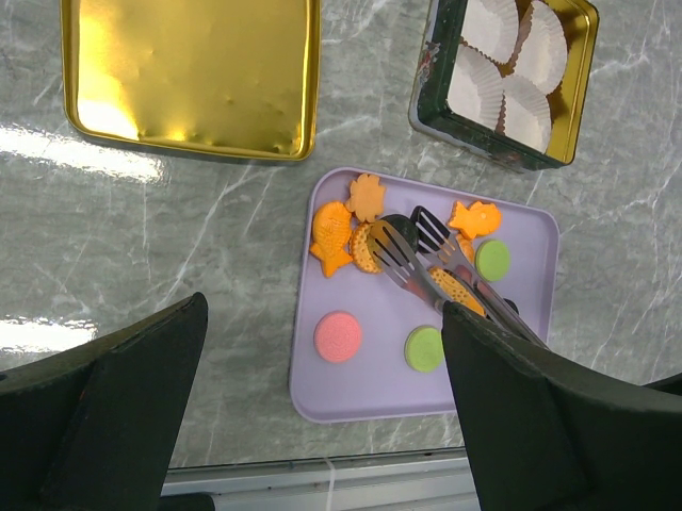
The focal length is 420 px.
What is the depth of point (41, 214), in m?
0.274
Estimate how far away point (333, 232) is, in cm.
34.3
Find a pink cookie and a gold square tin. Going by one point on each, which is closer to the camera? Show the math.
Pink cookie: pixel (339, 330), depth ≈ 36.5 cm
Gold square tin: pixel (211, 77), depth ≈ 31.3 cm
Compare the depths: 31.3 < 36.5
Answer: gold square tin
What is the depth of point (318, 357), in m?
0.363
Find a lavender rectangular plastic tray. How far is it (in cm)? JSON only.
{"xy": [375, 385], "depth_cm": 39.0}
